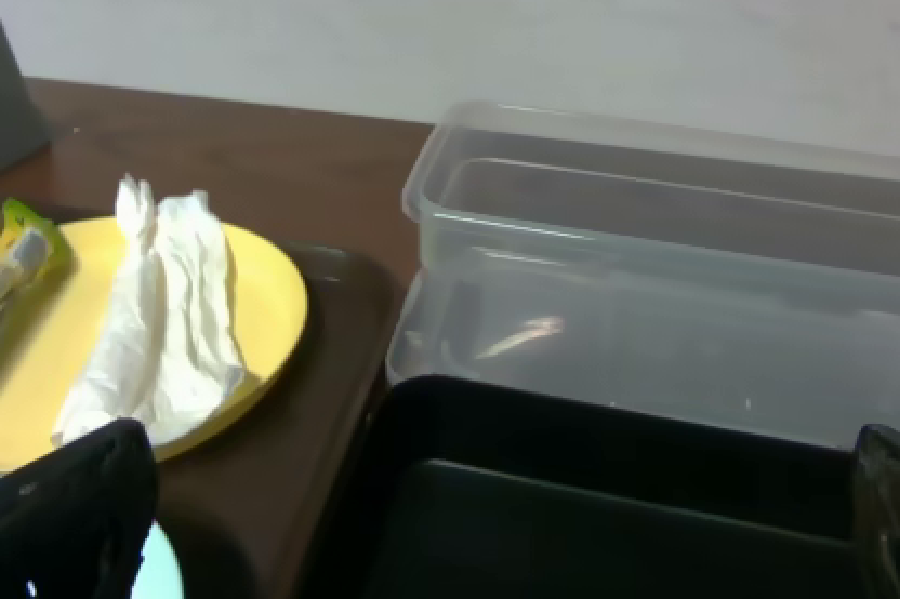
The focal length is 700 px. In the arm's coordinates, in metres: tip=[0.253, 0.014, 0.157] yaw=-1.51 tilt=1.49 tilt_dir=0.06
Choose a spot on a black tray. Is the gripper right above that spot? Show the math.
Black tray: pixel (671, 494)
Going straight down, the gripper lands: below the image
Gap right in the image ≈ 0.083 m
Gap up in the image ≈ 0.136 m
Image right, in the arm's axes = (cos(yaw), sin(yaw)) = (cos(-1.51), sin(-1.51)) = (0.061, -0.998)
Image up, in the arm's axes = (-sin(yaw), cos(yaw)) = (0.998, 0.061)
Move = gap right × image right + gap up × image up = 0.083 × (0.061, -0.998) + 0.136 × (0.998, 0.061) = (0.141, -0.075) m
Target = tip + move = (0.253, 0.014) + (0.141, -0.075) = (0.394, -0.061) m
Distance to move = √(0.141² + (-0.075)²) = 0.160 m
Lined up (within 0.02 m)? 0.160 ≥ 0.02, so no
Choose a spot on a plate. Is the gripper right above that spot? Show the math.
Plate: pixel (271, 308)
Going straight down, the gripper lands: below the image
Gap right in the image ≈ -0.108 m
Gap up in the image ≈ 0.230 m
Image right, in the arm's axes = (cos(yaw), sin(yaw)) = (cos(-1.51), sin(-1.51)) = (0.061, -0.998)
Image up, in the arm's axes = (-sin(yaw), cos(yaw)) = (0.998, 0.061)
Move = gap right × image right + gap up × image up = -0.108 × (0.061, -0.998) + 0.230 × (0.998, 0.061) = (0.223, 0.122) m
Target = tip + move = (0.253, 0.014) + (0.223, 0.122) = (0.476, 0.136) m
Distance to move = √(0.223² + 0.122²) = 0.254 m
Lined up (within 0.02 m)? 0.254 ≥ 0.02, so no
